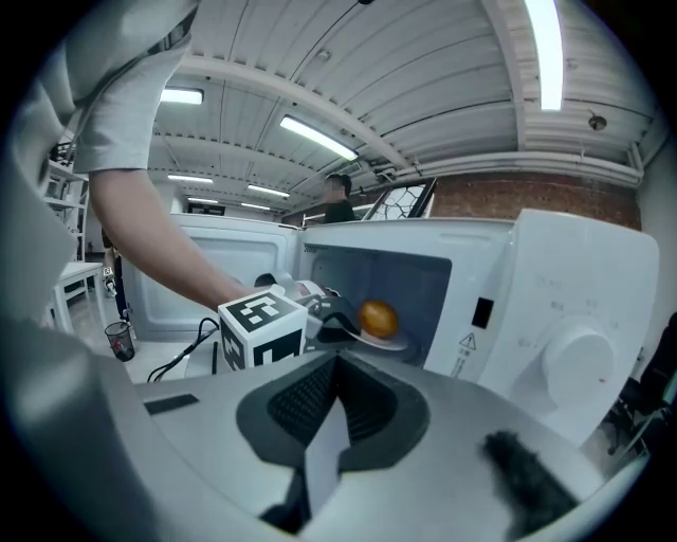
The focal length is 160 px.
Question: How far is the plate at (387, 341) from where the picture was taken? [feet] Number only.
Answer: 0.8

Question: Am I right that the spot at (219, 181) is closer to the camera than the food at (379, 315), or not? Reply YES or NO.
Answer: NO

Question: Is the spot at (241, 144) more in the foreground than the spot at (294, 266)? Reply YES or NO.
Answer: NO

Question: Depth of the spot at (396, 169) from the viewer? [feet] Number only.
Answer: 8.0

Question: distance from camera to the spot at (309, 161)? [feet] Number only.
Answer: 9.3

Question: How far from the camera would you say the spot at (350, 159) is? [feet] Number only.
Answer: 6.9

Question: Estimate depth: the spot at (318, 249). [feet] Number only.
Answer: 1.2

